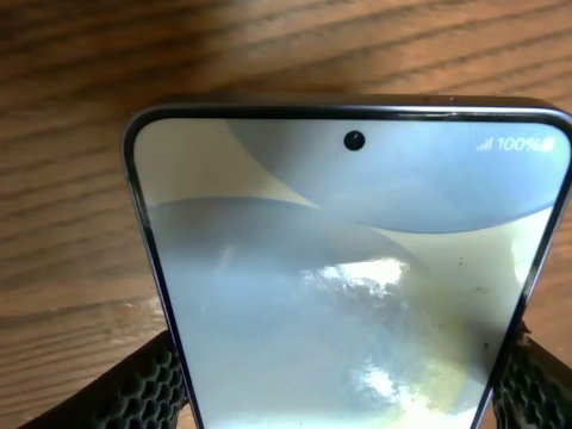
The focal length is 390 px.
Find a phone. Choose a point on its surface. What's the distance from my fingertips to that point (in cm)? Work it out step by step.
Where the fingertips would meet: pixel (321, 352), depth ≈ 9.5 cm
Phone: pixel (349, 213), depth ≈ 6.7 cm
Forward = object depth - fingertip depth = 6.7 - 9.5 = -2.8 cm
Right of the fingertips ≈ 0.5 cm
Down from the fingertips ≈ -3.4 cm
Distance = sqrt(forward^2 + right^2 + down^2) = sqrt((-2.8)^2 + 0.5^2 + (-3.4)^2) = 4.4 cm
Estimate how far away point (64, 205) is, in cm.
11.8
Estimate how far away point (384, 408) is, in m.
0.094
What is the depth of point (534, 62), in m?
0.142
